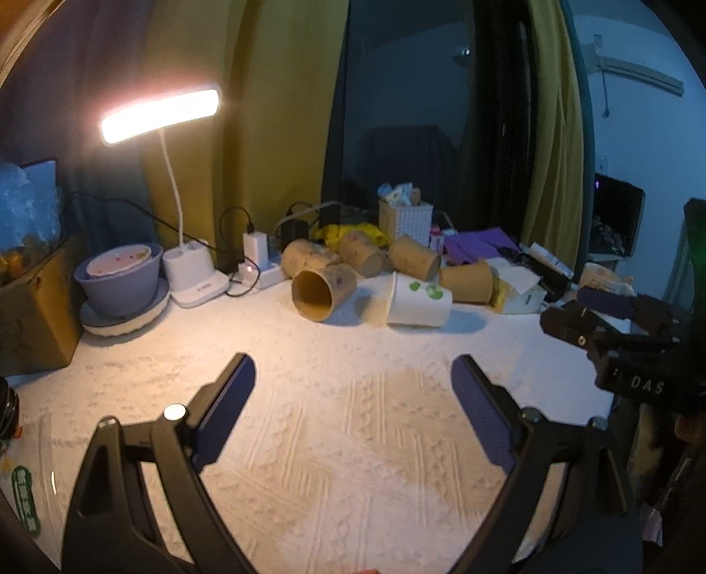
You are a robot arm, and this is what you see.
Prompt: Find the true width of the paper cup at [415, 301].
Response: around 5.8 cm

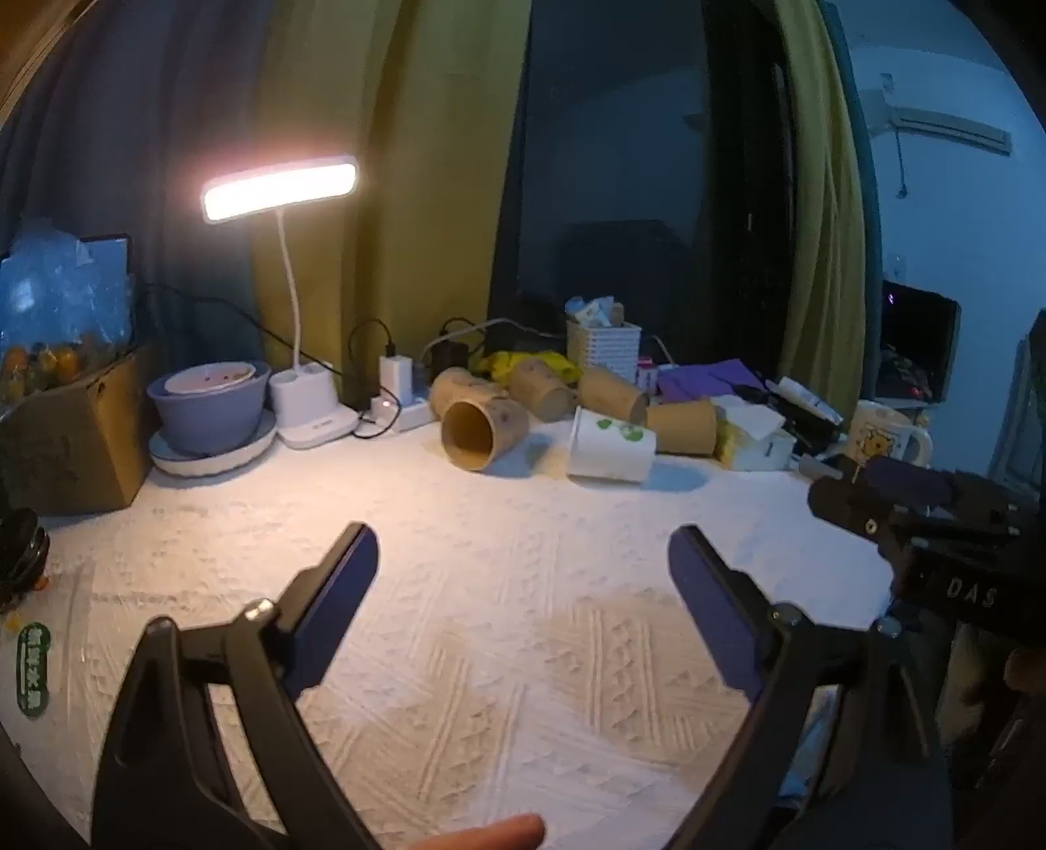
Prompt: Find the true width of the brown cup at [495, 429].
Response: around 9.2 cm

